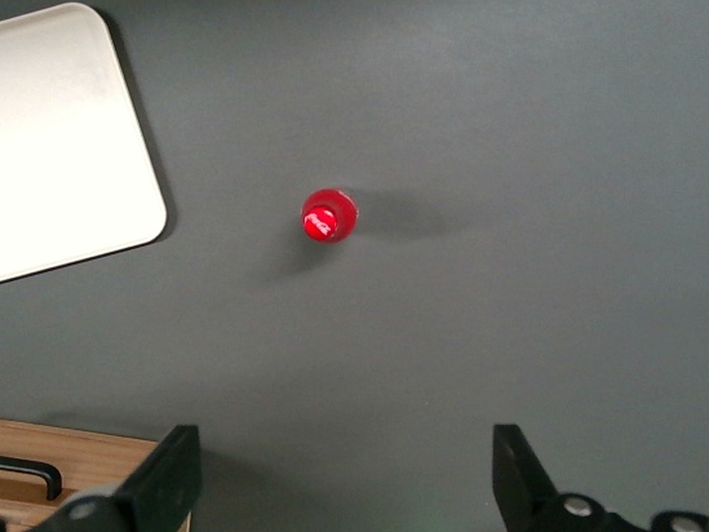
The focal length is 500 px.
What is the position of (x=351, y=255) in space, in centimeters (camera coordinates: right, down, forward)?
(-0.3, -1.3, 59.1)

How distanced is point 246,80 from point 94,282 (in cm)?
30.2

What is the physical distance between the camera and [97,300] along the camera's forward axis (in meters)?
0.61

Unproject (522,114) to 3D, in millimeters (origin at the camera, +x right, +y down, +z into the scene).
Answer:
(191, -173, 558)

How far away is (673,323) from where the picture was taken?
0.60m

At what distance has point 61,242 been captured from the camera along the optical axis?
59.9cm

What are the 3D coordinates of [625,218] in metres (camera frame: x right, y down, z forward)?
(0.322, -0.056, 0.576)

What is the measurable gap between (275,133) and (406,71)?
6.39 inches

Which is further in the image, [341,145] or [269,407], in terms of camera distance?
[269,407]

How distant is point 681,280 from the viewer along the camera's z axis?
58.8 centimetres

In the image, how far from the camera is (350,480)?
0.64 m

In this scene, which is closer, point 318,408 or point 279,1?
point 279,1

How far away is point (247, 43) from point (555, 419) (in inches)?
22.97

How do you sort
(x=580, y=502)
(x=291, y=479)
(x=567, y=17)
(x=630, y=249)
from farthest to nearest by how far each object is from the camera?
(x=291, y=479), (x=630, y=249), (x=567, y=17), (x=580, y=502)

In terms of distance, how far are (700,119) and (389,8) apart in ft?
1.24

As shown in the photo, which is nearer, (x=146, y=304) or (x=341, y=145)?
(x=341, y=145)

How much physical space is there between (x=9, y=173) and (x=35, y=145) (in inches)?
1.83

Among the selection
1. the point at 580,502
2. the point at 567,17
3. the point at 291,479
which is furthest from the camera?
the point at 291,479

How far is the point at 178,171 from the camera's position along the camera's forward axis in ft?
1.89

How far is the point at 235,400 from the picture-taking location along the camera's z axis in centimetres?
62.8

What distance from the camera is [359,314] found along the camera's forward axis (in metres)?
0.60

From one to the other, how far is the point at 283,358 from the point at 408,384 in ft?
0.52

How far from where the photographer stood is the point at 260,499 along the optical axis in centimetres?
64.9
